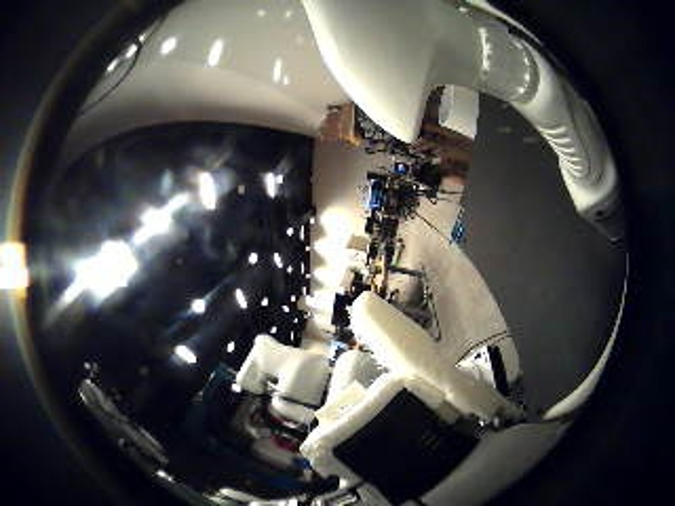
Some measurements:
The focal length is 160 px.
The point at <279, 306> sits 5.30 metres from the camera.
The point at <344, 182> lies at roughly 5.27 metres from the camera.
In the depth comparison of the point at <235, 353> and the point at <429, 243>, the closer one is the point at <429, 243>.
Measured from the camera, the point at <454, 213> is 1.69 metres away.
